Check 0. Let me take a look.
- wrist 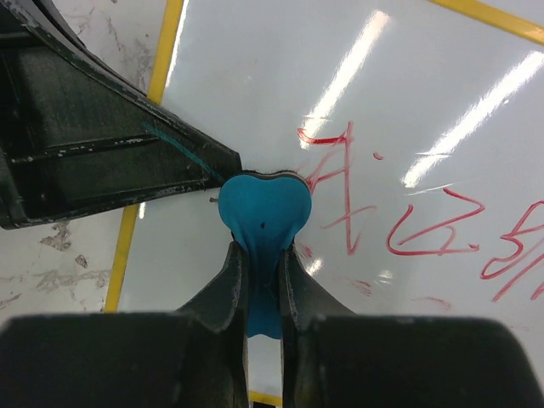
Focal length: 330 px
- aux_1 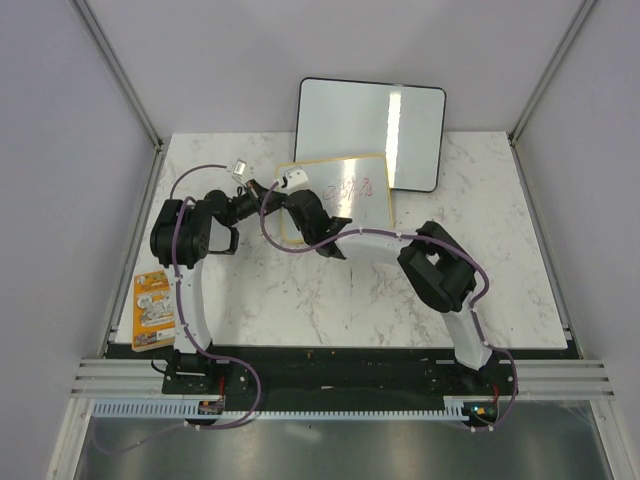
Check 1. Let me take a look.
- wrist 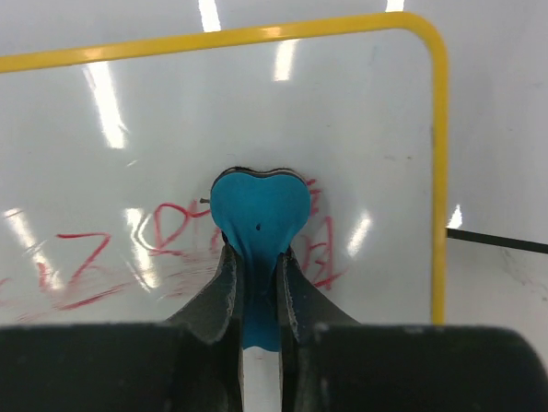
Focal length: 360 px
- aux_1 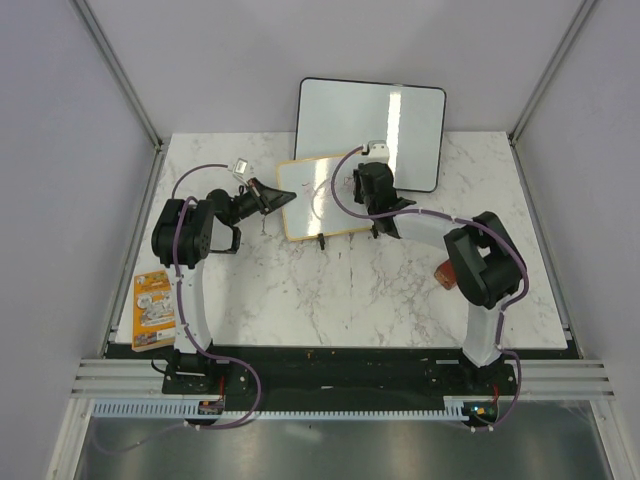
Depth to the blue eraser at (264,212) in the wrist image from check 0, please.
Roughly 12.7 cm.
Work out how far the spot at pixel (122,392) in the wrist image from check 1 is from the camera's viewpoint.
About 3.1 cm.
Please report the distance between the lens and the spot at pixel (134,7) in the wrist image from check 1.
Roughly 19.6 cm from the viewpoint.
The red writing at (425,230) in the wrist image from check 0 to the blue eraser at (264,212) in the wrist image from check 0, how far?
That's roughly 9.8 cm.
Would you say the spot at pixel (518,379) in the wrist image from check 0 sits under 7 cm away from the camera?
Yes.
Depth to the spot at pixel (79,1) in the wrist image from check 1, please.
The depth is 20.0 cm.
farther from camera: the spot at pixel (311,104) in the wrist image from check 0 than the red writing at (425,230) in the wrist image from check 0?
No.
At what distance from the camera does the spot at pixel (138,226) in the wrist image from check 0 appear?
I'd say 17.1 cm.
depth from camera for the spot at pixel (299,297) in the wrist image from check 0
Somewhere near 8.7 cm.
